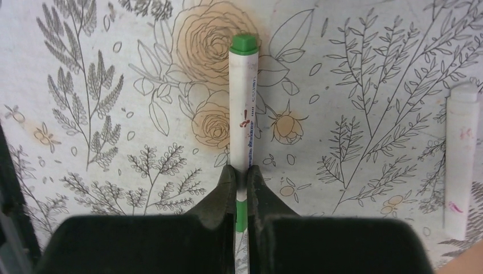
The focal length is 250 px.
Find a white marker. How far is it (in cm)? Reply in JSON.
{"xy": [244, 49], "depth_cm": 10.5}
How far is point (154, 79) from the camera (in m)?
0.121
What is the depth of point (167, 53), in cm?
11.5
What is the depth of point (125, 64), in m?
0.117
